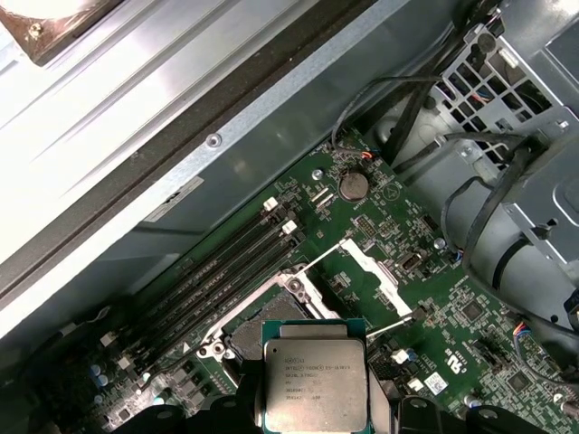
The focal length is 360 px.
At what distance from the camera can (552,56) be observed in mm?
180

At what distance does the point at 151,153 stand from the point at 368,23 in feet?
0.268

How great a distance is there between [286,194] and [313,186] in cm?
2.1

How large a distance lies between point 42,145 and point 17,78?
0.060 m

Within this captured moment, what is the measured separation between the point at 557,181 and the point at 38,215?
35.6 cm

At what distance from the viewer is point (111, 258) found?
163mm

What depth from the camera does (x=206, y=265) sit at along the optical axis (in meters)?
0.260

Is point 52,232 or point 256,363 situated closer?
point 52,232

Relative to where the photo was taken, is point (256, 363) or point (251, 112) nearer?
point (251, 112)

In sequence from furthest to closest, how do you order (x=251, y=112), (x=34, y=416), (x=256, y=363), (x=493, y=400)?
(x=493, y=400) → (x=34, y=416) → (x=256, y=363) → (x=251, y=112)

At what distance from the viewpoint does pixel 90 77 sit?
29.1 cm

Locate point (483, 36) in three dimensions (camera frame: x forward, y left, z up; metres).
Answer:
(0.192, -0.105, 0.101)

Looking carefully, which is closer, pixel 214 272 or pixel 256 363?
pixel 256 363

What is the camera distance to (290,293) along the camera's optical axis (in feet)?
0.836

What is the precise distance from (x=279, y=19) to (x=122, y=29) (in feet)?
0.426

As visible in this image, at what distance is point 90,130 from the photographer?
290 mm

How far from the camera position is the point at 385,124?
0.277 m

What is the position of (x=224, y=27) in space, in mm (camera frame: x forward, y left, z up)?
(289, 53, 158)

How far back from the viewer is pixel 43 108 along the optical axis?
29.1cm

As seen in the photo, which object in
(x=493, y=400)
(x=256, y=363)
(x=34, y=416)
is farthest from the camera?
(x=493, y=400)

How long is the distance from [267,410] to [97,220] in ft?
0.314

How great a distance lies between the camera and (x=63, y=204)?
0.945 ft

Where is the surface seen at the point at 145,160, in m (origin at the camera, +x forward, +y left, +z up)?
(0.114, 0.046, 0.020)
